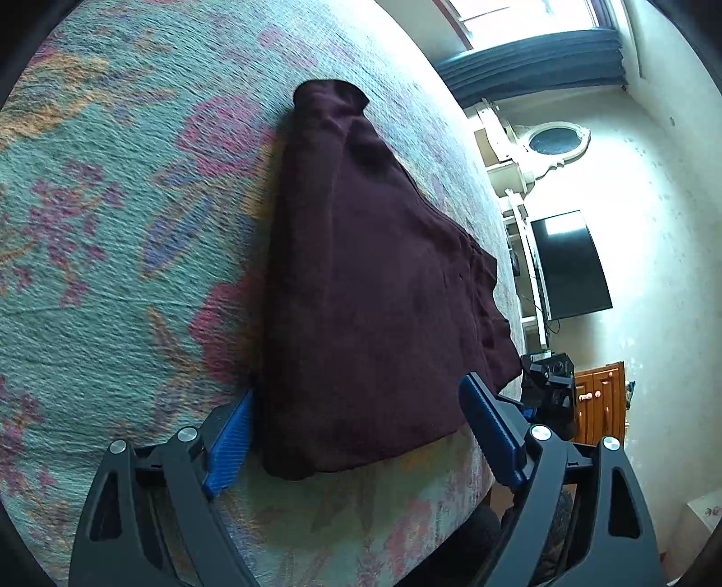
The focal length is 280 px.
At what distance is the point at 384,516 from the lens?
0.15 metres

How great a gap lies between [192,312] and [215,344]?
0.01 m

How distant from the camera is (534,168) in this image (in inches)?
87.30

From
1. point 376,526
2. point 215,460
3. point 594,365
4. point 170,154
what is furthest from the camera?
point 594,365

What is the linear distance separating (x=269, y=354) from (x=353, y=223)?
9.3cm

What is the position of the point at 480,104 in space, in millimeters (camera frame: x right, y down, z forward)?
(1419, -2384, 2482)

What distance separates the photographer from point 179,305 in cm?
8.5

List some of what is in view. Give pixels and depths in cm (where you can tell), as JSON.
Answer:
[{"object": "wooden cabinet", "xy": [600, 401]}, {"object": "wall TV", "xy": [568, 267], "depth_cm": 167.3}, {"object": "floral bedspread", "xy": [113, 225]}]

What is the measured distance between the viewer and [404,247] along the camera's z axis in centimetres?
19.7

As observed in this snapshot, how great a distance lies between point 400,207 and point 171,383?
0.640 feet

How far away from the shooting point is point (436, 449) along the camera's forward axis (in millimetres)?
225

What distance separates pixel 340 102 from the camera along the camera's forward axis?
16.4 cm

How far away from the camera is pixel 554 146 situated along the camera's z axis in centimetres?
213.1

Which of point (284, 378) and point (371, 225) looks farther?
point (371, 225)

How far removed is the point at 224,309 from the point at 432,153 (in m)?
0.45

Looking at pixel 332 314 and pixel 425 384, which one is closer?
pixel 332 314

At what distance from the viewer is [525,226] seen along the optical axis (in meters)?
1.99

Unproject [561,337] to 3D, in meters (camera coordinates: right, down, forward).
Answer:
(1.518, 0.262, 1.704)
